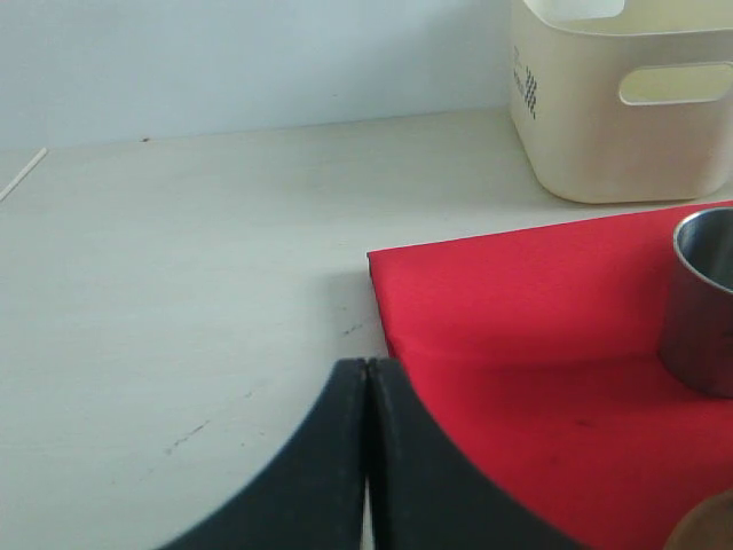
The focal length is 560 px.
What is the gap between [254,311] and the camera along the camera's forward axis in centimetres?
40.8

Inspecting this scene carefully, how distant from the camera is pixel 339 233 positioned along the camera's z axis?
0.482m

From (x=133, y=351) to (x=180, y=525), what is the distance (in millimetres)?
141

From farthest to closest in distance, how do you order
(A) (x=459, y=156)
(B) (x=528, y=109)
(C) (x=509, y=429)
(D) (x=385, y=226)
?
1. (A) (x=459, y=156)
2. (B) (x=528, y=109)
3. (D) (x=385, y=226)
4. (C) (x=509, y=429)

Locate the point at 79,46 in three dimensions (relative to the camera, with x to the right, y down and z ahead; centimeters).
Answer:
(-30.5, -21.8, 61.1)

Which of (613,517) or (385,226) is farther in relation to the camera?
(385,226)

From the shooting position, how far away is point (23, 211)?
56.4cm

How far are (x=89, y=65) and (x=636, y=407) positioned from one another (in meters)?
0.619

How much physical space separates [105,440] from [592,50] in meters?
0.408

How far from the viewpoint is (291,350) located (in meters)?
0.373

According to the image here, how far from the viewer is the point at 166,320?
40.9cm

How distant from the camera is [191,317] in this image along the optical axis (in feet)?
1.341

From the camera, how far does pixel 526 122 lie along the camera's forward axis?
0.549 metres

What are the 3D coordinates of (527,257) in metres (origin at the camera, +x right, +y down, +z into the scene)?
(0.111, 0.005, 0.385)

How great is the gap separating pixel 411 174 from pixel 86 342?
1.047 ft

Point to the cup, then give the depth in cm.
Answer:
(701, 298), 28.1 cm

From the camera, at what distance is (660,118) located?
0.427 meters

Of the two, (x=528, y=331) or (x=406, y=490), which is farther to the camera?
(x=528, y=331)
